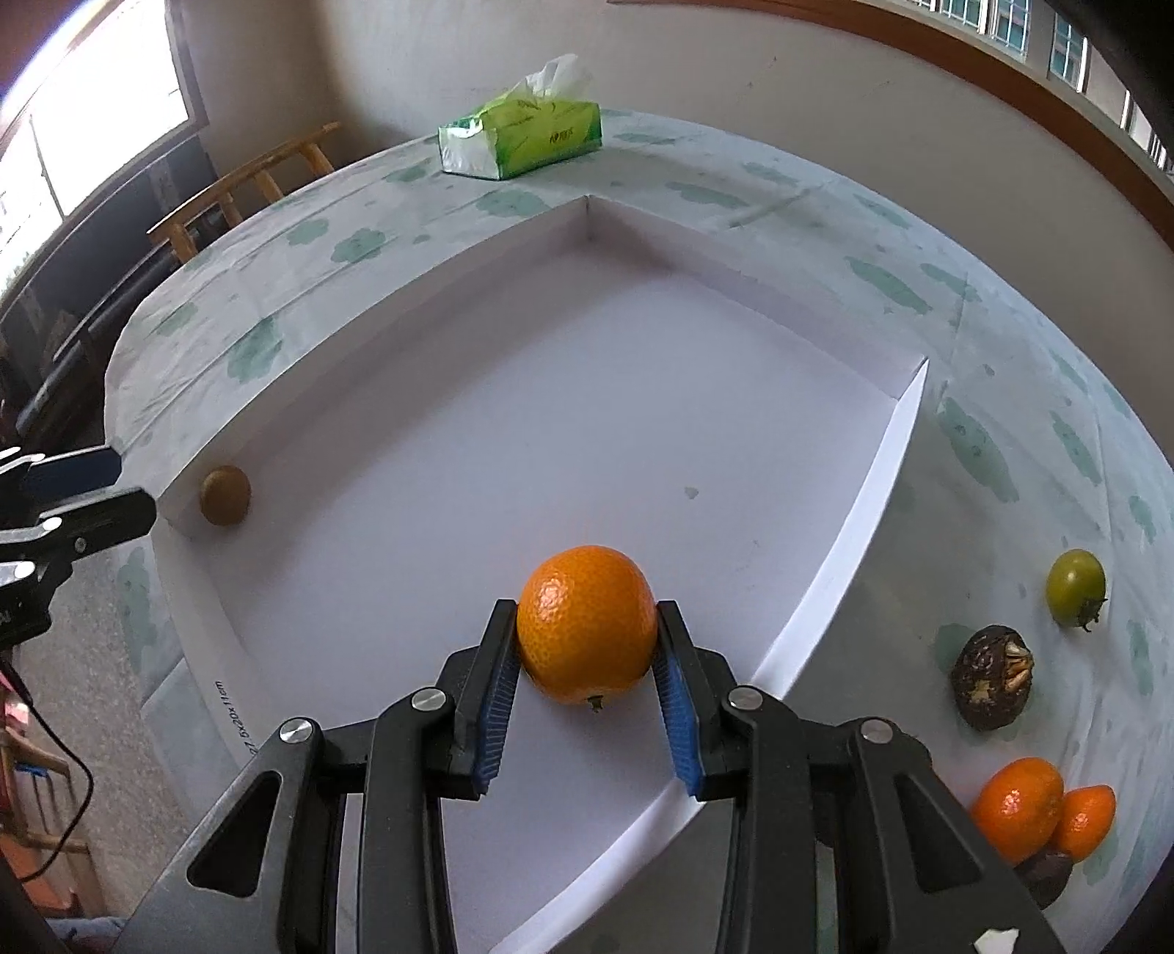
| the orange seen at (585, 607) grip opening | 3.3cm |
